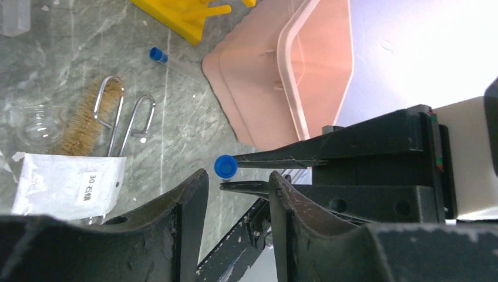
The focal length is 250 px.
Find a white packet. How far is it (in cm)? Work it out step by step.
Pixel: (70, 185)
Endpoints: (17, 185), (120, 189)
Apparent span = √((120 − 17)² + (189 − 185)²) = 103 px
True span ≈ 9.2 cm
Distance = focal length × true span / apparent span = 250 × 9.2 / 103 = 22.3 cm
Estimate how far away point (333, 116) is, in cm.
43.6
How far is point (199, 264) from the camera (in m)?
0.401
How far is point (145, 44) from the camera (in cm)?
28.3
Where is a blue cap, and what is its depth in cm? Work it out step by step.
Pixel: (225, 164)
Endpoints: (214, 167), (237, 167)
Apparent span = 237 − 214 = 23 px
True span ≈ 1.3 cm
Distance = focal length × true span / apparent span = 250 × 1.3 / 23 = 14.1 cm
